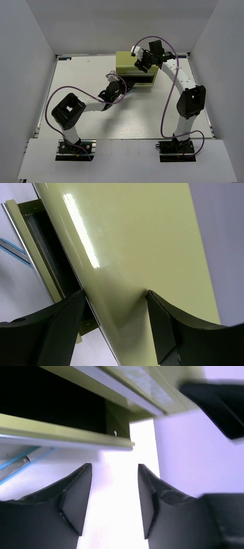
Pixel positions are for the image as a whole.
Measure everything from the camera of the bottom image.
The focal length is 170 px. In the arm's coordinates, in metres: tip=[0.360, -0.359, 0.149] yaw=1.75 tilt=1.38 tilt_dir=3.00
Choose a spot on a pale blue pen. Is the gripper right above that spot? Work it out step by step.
Pale blue pen: at (16, 465)
Going straight down, the gripper lands at: (29, 477)
Offset right in the picture ≈ -0.020 m
Offset up in the picture ≈ 0.013 m
Picture right, in the arm's axes = (cos(yaw), sin(yaw)) = (cos(1.75), sin(1.75)) = (-0.178, 0.984)
Picture up, in the arm's axes = (-sin(yaw), cos(yaw)) = (-0.984, -0.178)
Move = offset right × picture right + offset up × picture up = -0.020 × (-0.178, 0.984) + 0.013 × (-0.984, -0.178) = (-0.009, -0.022) m
Goal = tip + move = (0.360, -0.359) + (-0.009, -0.022) = (0.351, -0.381) m
Distance to move = √((-0.009)² + (-0.022)²) = 0.024 m
Lined up (within 0.02 m)? 0.024 ≥ 0.02, so no
